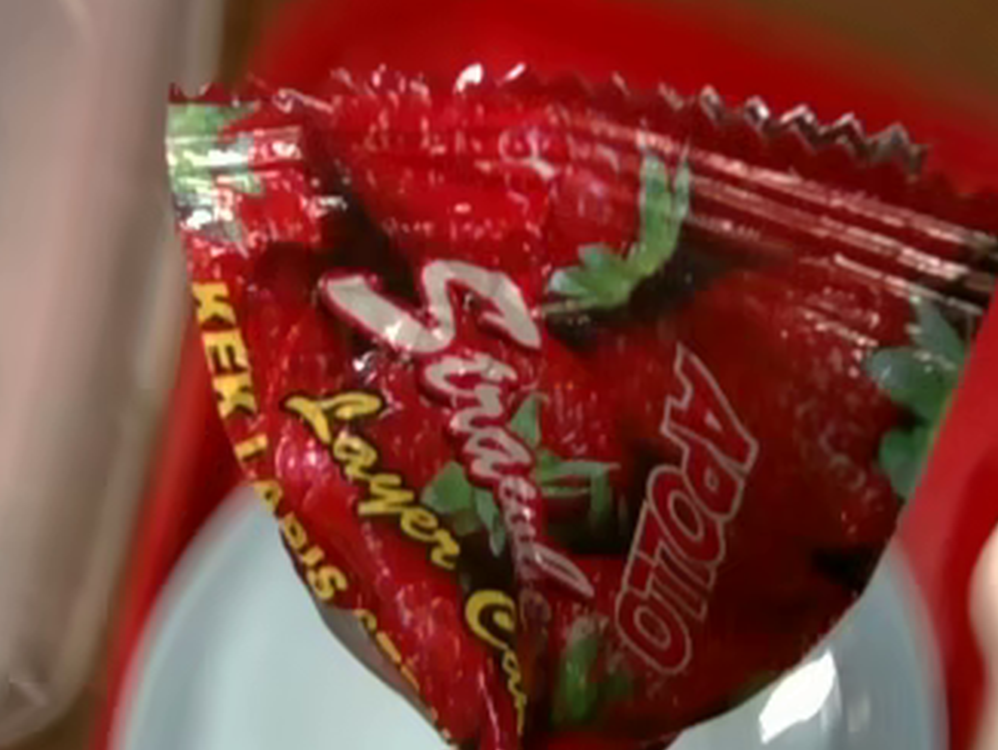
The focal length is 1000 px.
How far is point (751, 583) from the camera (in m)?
0.08
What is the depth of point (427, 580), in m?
0.08
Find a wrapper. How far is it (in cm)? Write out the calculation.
Pixel: (592, 307)
Edges: (451, 81), (832, 629)
Apparent size = √((832 - 451)² + (629 - 81)²) = 667 px
Physical size ≈ 5.6 cm
Depth = focal length · physical size / apparent size = 1000 · 5.6 / 667 = 8.4 cm
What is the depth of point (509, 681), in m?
0.08
